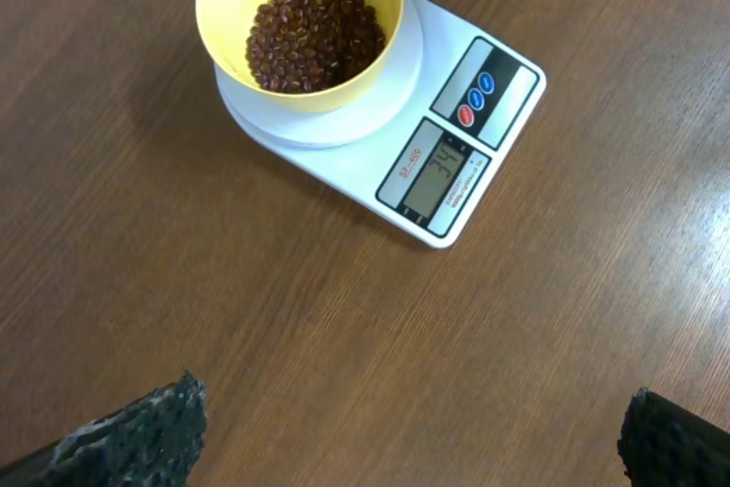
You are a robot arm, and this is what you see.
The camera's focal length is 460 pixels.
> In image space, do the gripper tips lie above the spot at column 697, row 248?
no
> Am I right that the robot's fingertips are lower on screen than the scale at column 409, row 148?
yes
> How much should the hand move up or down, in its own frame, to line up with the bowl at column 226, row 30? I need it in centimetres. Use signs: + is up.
7.3
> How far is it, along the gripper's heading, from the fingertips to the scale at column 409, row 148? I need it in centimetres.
24.0
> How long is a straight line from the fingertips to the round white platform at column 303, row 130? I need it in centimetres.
24.5
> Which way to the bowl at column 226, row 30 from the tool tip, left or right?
left
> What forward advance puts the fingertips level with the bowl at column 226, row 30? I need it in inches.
9.4
